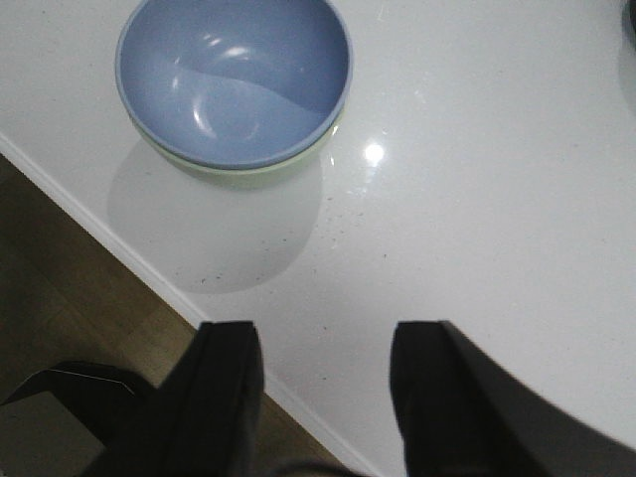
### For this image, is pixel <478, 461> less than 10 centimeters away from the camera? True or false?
True

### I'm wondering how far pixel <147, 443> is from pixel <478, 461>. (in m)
Straight line: 0.050 meters.

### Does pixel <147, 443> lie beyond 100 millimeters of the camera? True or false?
False

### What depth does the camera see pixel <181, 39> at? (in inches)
I'd estimate 12.5 inches.

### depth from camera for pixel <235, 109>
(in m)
Maybe 0.331 meters.

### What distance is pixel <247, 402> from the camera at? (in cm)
9.3 centimeters or so.

